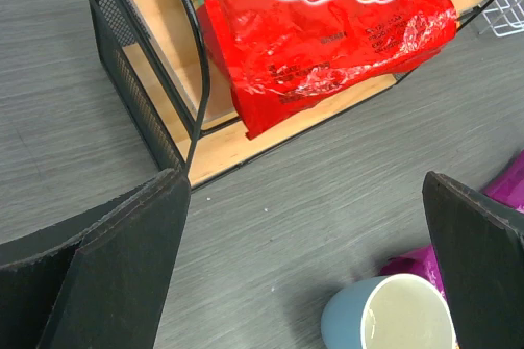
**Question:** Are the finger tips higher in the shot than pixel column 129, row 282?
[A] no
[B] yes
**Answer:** B

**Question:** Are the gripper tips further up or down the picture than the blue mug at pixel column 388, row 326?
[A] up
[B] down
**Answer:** A

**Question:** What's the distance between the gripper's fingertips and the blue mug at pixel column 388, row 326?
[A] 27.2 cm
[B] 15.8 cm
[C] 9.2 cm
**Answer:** A

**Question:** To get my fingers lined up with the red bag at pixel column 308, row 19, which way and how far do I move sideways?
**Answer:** right by 0.2 cm

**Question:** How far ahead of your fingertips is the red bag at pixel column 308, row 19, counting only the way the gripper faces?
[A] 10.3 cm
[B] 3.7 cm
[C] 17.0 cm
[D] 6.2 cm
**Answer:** A

